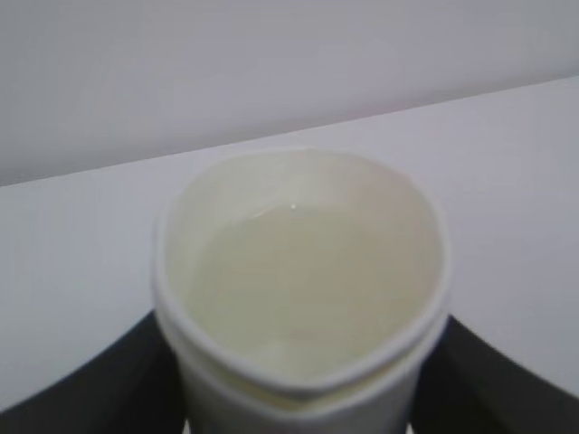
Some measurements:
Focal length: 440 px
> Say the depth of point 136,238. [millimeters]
about 224 mm
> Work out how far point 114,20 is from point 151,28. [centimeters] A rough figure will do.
about 2 cm
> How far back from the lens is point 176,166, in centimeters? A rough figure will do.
about 29 cm
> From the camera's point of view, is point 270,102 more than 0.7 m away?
no
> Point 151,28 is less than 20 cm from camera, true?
no
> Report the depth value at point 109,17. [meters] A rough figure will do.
about 0.28 m
